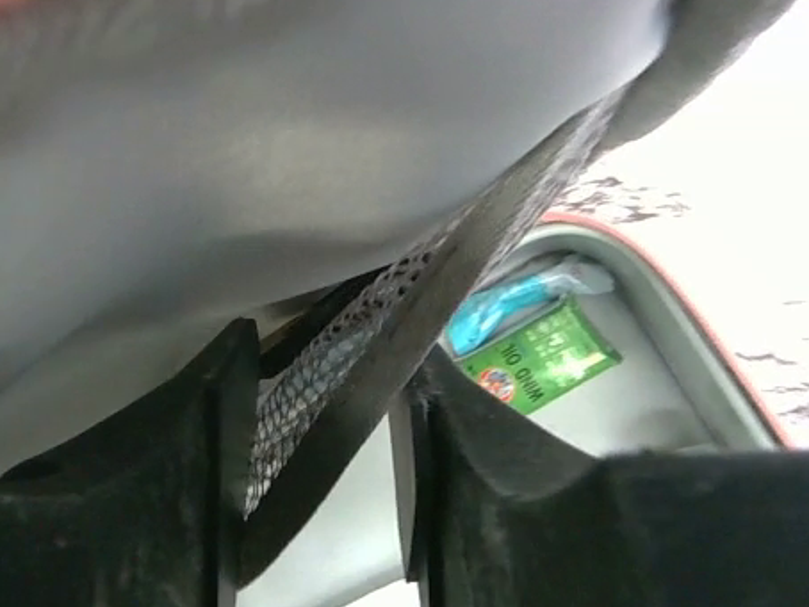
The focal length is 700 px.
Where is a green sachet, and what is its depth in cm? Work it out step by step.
Location: (556, 351)
Endpoints: (521, 328), (560, 395)
Size in pixels = sqrt((560 - 521)**2 + (395 - 328)**2) = 78 px
True size ~ 3.2 cm
Distance = focal length * true size / size in pixels = 700 * 3.2 / 78 = 28.7 cm
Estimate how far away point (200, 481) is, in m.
0.088
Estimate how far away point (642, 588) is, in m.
0.033
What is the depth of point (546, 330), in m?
0.286
